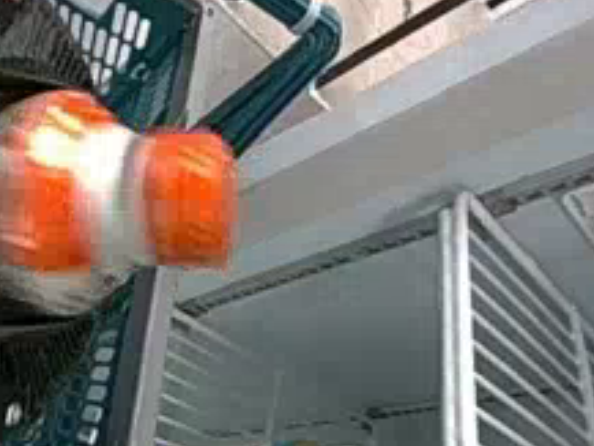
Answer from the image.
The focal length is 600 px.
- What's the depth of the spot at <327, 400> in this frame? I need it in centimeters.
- Approximately 65.6 cm.
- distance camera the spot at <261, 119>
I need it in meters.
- Approximately 0.263 m.
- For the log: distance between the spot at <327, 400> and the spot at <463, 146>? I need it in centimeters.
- Approximately 41.1 cm.
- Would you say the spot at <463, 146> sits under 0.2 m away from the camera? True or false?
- False.
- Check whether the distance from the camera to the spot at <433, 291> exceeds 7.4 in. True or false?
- True.
